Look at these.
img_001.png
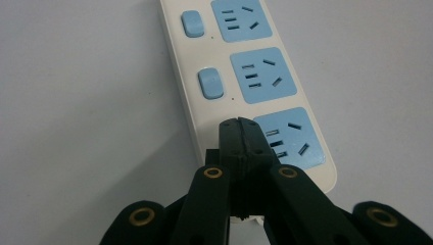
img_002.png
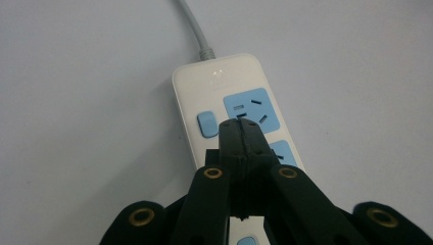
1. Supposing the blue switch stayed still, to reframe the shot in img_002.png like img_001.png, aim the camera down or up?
down
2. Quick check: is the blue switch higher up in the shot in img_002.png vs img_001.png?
no
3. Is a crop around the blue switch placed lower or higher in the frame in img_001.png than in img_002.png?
higher
